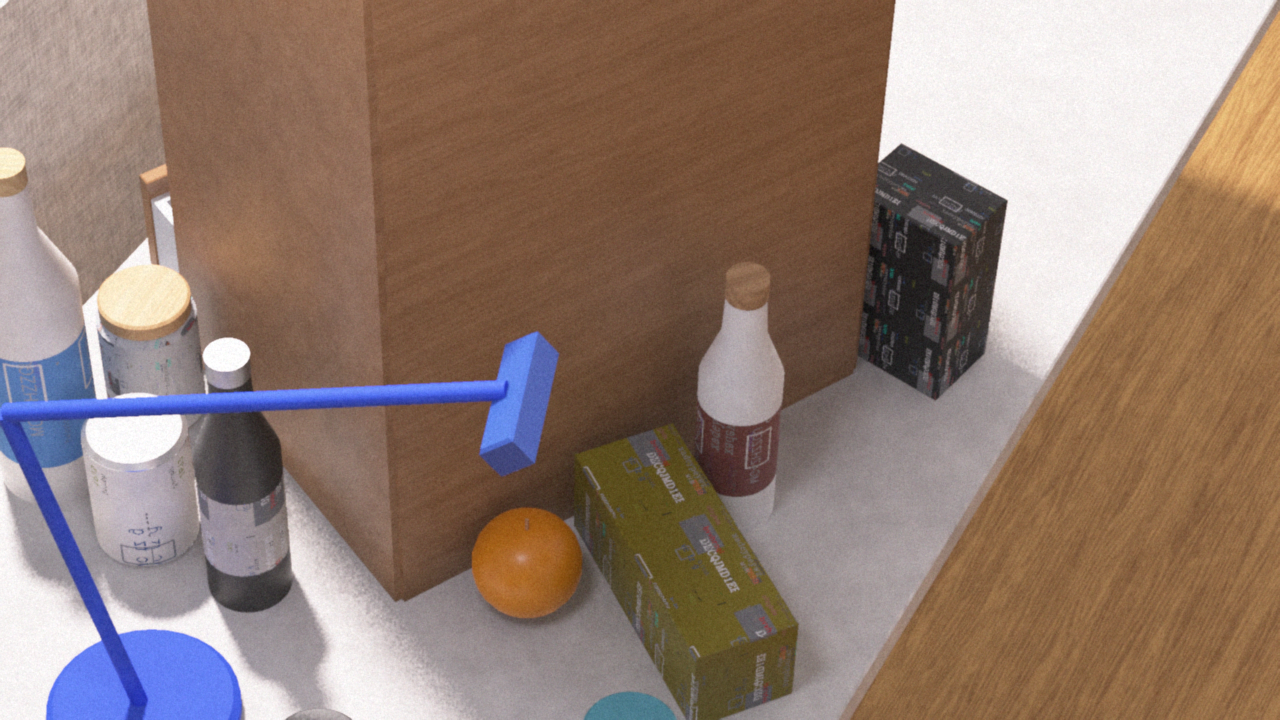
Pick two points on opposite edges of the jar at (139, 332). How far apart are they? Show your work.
Actual size ≈ 7.1 cm
Opposite edges: (98, 337), (197, 326)
Size in the image = sqrt((197 - 98)^2 + (337 - 326)^2) = 100 px
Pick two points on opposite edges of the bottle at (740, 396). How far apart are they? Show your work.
Actual size ≈ 5.9 cm
Opposite edges: (697, 393), (781, 400)
Size in the image = sqrt((781 - 697)^2 + (400 - 393)^2) = 84 px
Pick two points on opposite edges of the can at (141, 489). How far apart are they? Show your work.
Actual size ≈ 7.3 cm
Opposite edges: (90, 496), (194, 483)
Size in the image = sqrt((194 - 90)^2 + (496 - 483)^2) = 105 px
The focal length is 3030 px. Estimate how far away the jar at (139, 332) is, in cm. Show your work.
Distance = focal length * actual size / size in the image = 3030 * 7.1 / 100 = 215.1 cm
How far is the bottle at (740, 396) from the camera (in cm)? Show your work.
Distance = focal length * actual size / size in the image = 3030 * 5.9 / 84 = 212.8 cm
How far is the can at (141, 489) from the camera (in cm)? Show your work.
Distance = focal length * actual size / size in the image = 3030 * 7.3 / 105 = 210.7 cm
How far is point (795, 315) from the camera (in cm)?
221.7
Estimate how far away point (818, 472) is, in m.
2.242
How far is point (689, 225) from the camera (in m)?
2.071
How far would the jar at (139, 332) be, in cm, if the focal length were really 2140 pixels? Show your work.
Distance = focal length * actual size / size in the image = 2140 * 7.1 / 100 = 151.9 cm
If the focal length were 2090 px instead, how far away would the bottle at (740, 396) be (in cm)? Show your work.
Distance = focal length * actual size / size in the image = 2090 * 5.9 / 84 = 146.8 cm
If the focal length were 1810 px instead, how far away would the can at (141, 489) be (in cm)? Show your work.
Distance = focal length * actual size / size in the image = 1810 * 7.3 / 105 = 125.8 cm
